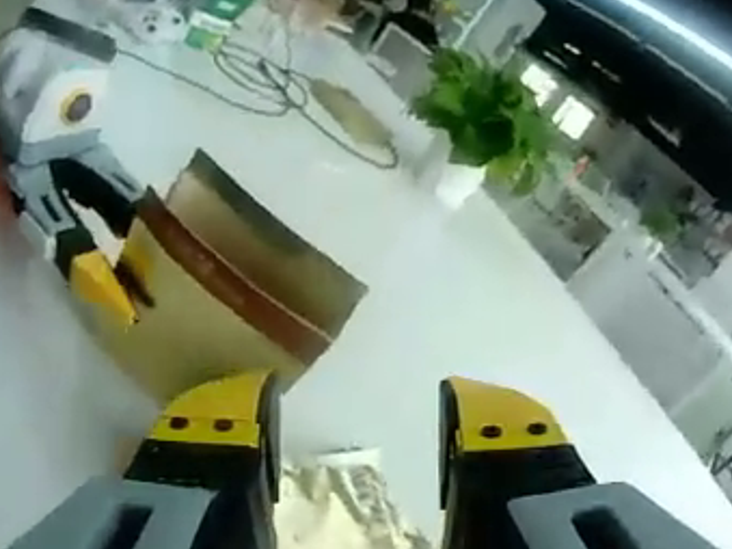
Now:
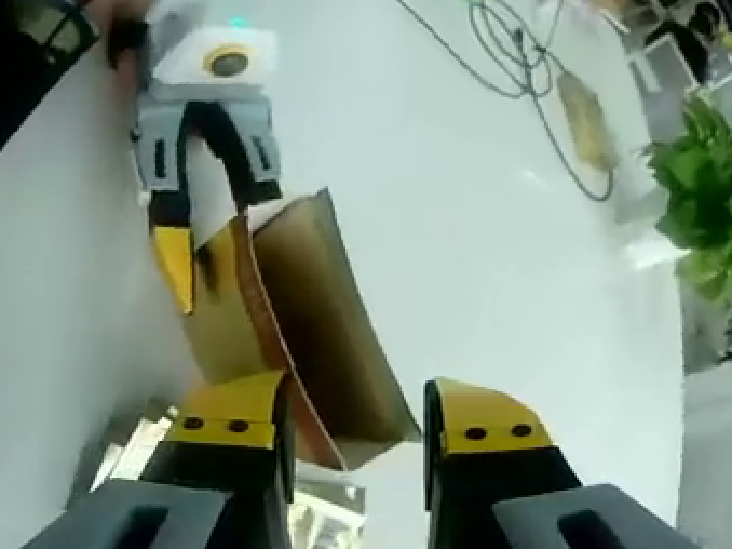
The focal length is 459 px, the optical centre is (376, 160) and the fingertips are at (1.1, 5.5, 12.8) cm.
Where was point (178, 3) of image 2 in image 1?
[22, 77]
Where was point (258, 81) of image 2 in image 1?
[98, 124]
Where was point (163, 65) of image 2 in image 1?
[28, 126]
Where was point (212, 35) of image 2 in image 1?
[62, 82]
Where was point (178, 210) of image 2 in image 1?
[83, 242]
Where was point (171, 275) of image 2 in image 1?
[105, 294]
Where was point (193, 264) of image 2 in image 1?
[118, 279]
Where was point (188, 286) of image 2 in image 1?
[125, 296]
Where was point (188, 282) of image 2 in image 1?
[123, 293]
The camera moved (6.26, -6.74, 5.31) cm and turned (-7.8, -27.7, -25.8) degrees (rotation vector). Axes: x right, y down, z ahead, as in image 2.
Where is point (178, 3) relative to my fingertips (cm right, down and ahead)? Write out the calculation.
In image 1: (22, 77)
Lens distortion: too large to triangulate
Depth ≈ 23.3 cm
Right of the camera ≈ -11.3 cm
Down from the camera ≈ -9.0 cm
From the fingertips = (right, down, depth) − fingertips = (-11.3, -9.0, 23.3) − (1.1, 5.5, 12.8) = (-12.4, -14.5, 10.5) cm
Between the fingers? no
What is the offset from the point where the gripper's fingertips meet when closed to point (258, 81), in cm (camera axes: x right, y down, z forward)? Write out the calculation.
In image 1: (98, 124)
Lens distortion: too large to triangulate
Depth ≈ 27.3 cm
Right of the camera ≈ -7.3 cm
Down from the camera ≈ -4.9 cm
From the fingertips = (right, down, depth) − fingertips = (-7.3, -4.9, 27.3) − (1.1, 5.5, 12.8) = (-8.4, -10.4, 14.5) cm
Between the fingers? no
